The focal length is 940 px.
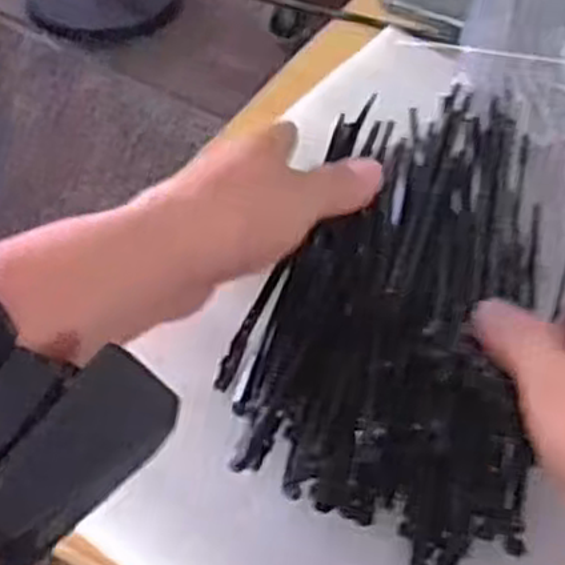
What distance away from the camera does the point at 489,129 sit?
19.75 inches

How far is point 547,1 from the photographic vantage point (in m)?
0.56

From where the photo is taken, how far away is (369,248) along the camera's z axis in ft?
1.41

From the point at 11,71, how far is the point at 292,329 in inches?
58.18

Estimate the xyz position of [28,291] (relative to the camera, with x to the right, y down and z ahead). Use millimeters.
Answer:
(-80, 3, 300)

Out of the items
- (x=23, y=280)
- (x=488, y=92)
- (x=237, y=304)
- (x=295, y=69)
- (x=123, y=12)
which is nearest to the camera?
(x=23, y=280)

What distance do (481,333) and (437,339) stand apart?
0.03 meters

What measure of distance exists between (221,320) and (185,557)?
0.11 m

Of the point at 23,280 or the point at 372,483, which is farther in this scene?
the point at 372,483

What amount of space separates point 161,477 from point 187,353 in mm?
58

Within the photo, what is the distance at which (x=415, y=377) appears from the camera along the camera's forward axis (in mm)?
380

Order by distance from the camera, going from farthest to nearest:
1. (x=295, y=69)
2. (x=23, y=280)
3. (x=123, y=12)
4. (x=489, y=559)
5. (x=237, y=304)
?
1. (x=123, y=12)
2. (x=295, y=69)
3. (x=237, y=304)
4. (x=489, y=559)
5. (x=23, y=280)

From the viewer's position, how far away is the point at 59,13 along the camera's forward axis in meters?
1.83

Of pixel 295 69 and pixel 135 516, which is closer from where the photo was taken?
pixel 135 516

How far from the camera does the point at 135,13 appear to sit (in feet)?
6.14

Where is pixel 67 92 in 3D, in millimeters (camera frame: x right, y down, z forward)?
(-399, -352, 1740)

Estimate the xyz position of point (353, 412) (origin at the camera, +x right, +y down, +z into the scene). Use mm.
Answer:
(28, 52, 377)

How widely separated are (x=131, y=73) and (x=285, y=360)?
4.816 feet

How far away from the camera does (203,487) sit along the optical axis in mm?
388

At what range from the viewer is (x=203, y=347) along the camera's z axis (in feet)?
1.39

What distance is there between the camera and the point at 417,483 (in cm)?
37.2

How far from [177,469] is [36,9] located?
5.300 feet

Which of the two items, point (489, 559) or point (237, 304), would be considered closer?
point (489, 559)
